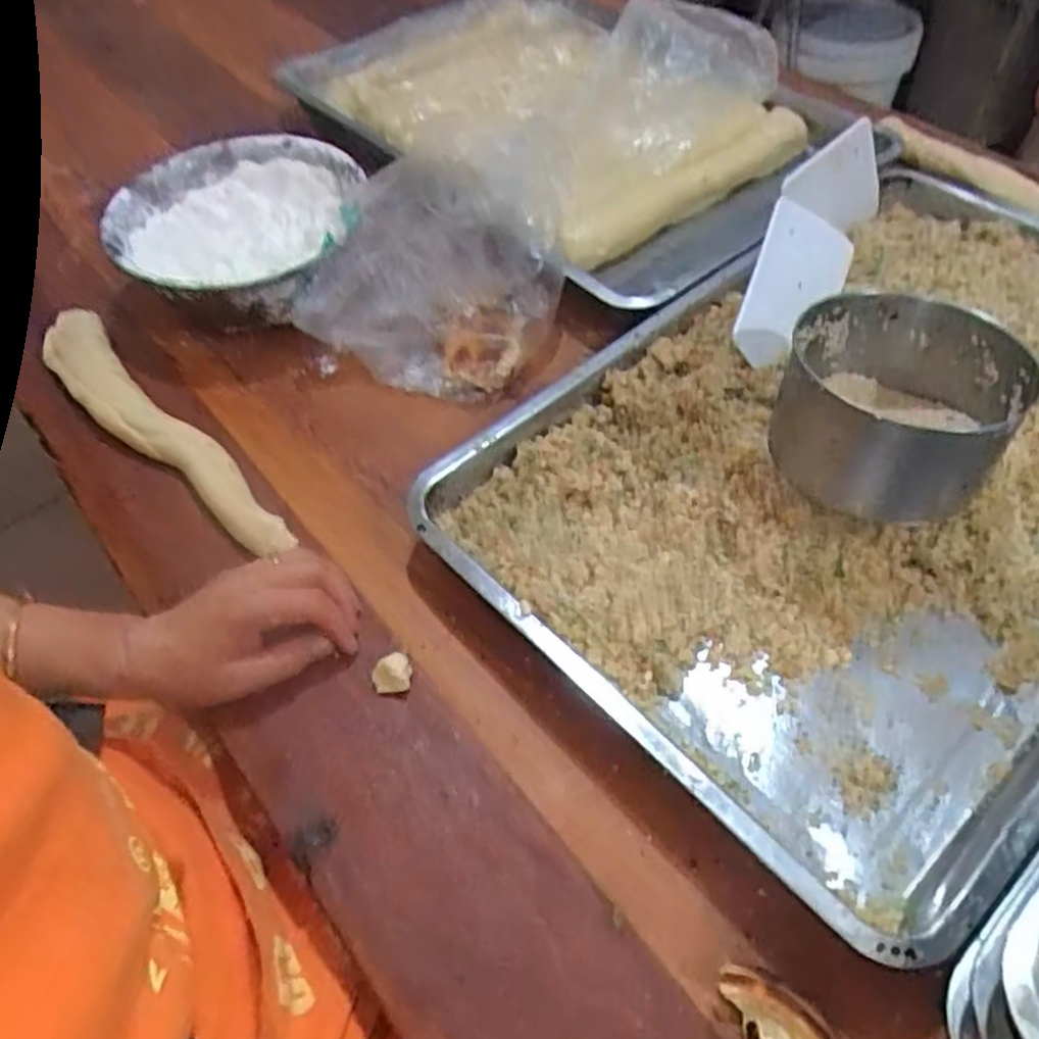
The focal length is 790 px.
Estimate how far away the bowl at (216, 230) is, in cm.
68.4
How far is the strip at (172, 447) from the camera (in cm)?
60.4
